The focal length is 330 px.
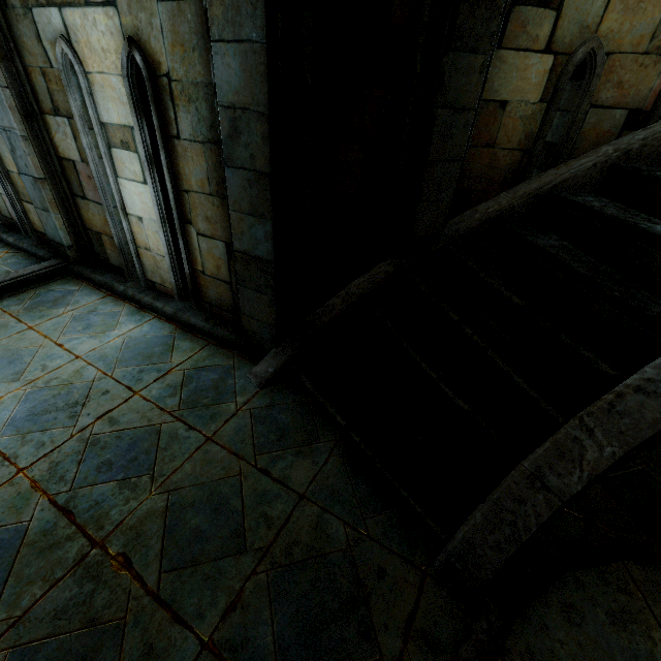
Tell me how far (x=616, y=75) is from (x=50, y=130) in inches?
234

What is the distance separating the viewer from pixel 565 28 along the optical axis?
282cm

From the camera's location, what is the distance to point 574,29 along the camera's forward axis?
9.28 feet

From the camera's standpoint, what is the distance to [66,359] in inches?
136

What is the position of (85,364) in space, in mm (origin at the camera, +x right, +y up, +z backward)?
(-2534, -347, -3414)

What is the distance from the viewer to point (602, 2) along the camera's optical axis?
274 centimetres

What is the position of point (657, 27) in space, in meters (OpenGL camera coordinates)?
(2.77, 2.57, -2.80)

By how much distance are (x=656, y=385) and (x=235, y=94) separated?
308cm

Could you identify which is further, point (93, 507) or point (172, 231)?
point (172, 231)

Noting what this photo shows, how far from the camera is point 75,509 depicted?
89.7 inches

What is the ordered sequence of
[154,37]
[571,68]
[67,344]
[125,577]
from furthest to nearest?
[67,344]
[571,68]
[154,37]
[125,577]

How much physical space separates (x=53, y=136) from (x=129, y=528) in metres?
4.43

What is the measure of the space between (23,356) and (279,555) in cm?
336

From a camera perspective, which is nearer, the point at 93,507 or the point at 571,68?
the point at 93,507

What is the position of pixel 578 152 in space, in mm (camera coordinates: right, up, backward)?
(2528, 1813, -3363)

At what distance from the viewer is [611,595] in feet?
6.81

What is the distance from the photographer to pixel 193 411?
302cm

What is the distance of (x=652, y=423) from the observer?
165 cm

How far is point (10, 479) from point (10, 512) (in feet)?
0.94

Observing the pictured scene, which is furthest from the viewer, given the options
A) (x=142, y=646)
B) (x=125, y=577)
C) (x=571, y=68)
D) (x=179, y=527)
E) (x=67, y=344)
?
(x=67, y=344)

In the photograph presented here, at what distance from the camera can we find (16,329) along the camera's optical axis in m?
3.78

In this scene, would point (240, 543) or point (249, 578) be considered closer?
point (249, 578)

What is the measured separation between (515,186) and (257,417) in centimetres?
344
